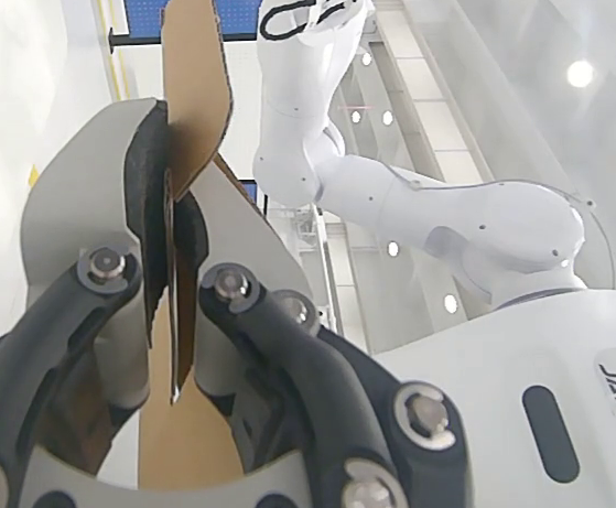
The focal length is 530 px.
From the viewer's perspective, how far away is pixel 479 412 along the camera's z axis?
49.8 centimetres

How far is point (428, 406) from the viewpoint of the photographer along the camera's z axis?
84 millimetres

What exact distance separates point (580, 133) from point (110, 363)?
5.40 meters

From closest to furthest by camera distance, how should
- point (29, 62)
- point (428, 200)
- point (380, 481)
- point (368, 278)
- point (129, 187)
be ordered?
1. point (380, 481)
2. point (129, 187)
3. point (29, 62)
4. point (428, 200)
5. point (368, 278)

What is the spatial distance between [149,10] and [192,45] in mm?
3435

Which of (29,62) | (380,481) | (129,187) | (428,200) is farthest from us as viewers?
(428,200)

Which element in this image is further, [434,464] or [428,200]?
[428,200]

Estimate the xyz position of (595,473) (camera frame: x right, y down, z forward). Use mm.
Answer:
(195, 148, 444)

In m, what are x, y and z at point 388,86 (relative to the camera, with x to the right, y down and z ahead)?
(0.916, -1.851, 6.026)

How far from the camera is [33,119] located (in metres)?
0.51

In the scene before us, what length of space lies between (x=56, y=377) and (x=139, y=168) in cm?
4.5

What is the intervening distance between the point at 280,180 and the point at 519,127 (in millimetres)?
4987

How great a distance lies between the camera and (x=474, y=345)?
54.2 centimetres

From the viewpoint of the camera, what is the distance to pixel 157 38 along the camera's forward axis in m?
3.25

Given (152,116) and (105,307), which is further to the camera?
(152,116)

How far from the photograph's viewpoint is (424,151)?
561.2 cm

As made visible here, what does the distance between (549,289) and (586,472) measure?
219 millimetres

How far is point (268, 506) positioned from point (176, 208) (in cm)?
6.1

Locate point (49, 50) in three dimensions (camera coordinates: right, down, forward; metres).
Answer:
(-0.297, -0.234, 0.544)

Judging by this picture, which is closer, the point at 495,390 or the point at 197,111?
the point at 197,111

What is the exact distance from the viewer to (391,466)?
75mm

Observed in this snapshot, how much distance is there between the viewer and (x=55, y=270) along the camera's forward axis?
8.9 cm

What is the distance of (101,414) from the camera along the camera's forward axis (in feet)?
0.30
